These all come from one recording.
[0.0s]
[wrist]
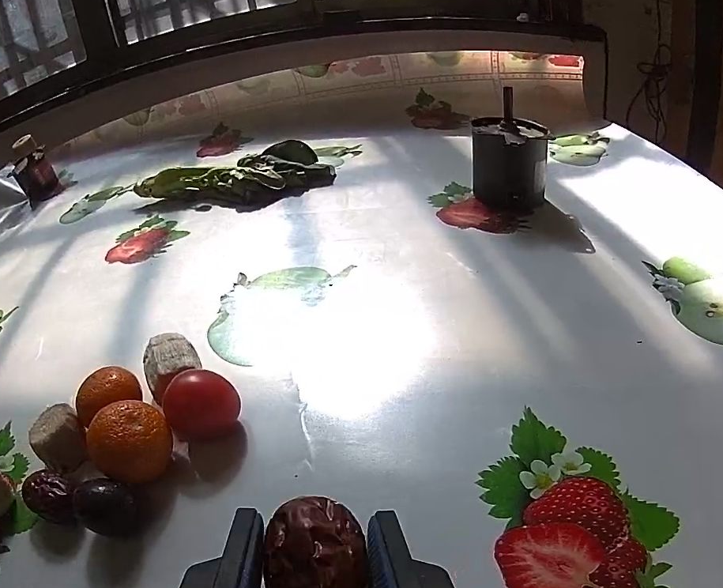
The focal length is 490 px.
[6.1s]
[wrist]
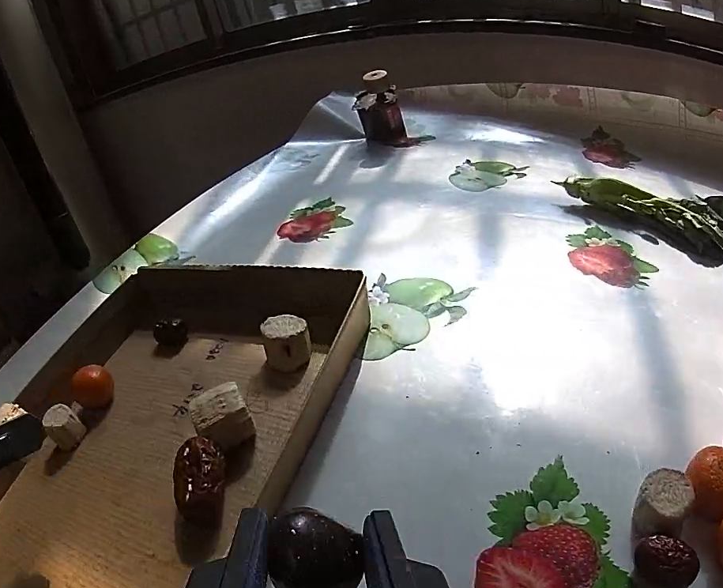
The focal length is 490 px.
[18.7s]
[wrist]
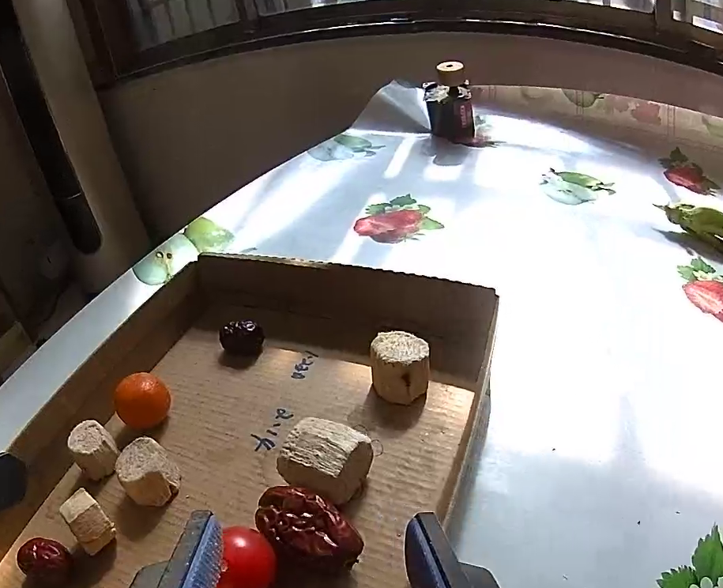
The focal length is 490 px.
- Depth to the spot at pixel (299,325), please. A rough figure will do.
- Approx. 295 millimeters
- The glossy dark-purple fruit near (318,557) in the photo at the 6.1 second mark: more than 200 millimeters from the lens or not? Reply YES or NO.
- NO
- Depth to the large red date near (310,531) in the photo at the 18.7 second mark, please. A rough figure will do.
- Approx. 158 millimeters
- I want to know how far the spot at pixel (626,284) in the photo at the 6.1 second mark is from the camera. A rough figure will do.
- Approx. 319 millimeters
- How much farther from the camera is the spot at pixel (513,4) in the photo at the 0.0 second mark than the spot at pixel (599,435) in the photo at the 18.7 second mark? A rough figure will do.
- 908 millimeters
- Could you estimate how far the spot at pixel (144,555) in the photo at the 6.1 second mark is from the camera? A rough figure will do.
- Approx. 196 millimeters
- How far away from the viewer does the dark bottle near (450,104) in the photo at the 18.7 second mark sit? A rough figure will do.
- Approx. 558 millimeters
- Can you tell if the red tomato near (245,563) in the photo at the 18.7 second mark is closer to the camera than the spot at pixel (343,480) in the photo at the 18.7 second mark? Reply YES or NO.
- YES
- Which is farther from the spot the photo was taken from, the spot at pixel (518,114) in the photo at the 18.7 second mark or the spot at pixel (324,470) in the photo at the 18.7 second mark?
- The spot at pixel (518,114) in the photo at the 18.7 second mark
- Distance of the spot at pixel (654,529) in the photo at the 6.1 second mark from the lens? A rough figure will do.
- Approx. 163 millimeters
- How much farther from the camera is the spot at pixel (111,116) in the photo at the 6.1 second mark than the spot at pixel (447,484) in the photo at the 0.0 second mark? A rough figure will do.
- 1534 millimeters
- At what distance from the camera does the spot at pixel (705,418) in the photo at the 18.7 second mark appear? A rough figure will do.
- Approx. 206 millimeters
